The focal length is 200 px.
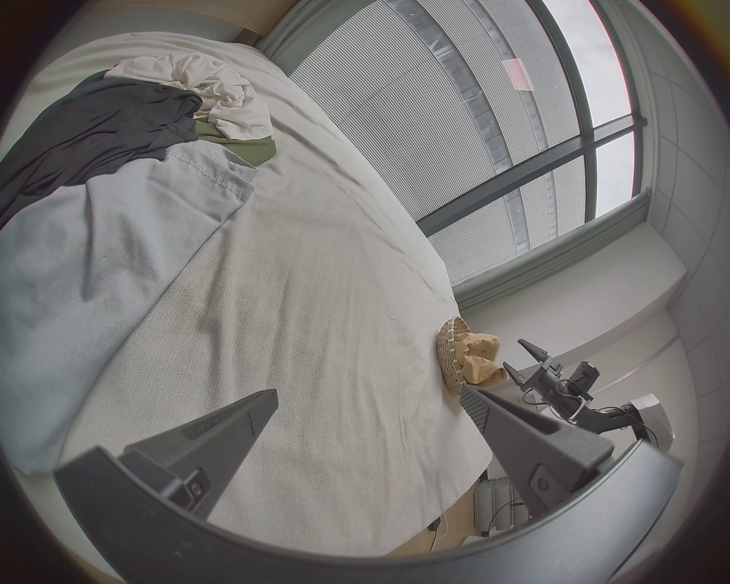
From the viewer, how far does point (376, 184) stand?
849 mm

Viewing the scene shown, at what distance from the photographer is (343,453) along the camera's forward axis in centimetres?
20.1

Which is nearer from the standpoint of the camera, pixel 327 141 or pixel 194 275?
pixel 194 275

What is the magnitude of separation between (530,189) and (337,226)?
1.57 metres

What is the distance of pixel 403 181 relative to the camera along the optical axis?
1.19 m

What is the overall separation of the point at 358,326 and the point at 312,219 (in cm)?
21.1

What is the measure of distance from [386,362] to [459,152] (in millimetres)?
1360

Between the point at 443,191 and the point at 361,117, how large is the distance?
2.414ft

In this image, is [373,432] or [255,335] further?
[373,432]

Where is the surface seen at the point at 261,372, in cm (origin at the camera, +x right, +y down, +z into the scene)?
(-10.3, 8.0, 17.6)

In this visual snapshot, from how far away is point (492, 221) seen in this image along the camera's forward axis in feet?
4.28

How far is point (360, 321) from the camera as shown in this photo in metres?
0.34

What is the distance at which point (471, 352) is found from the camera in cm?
51.0

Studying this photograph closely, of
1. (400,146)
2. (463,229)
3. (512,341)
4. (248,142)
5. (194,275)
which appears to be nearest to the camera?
(194,275)

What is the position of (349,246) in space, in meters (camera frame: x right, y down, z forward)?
(-0.032, -0.098, 0.411)

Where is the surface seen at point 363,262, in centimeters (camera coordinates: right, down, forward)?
(-0.3, -6.6, 43.1)

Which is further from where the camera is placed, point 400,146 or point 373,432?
point 400,146

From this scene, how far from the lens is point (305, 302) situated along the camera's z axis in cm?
26.1

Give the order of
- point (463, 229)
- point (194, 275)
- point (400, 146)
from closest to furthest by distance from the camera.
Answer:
point (194, 275) < point (400, 146) < point (463, 229)

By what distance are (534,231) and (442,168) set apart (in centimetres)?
100.8

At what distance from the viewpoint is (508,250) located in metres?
1.49

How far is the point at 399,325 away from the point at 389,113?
1.16m

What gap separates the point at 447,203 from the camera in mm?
1327
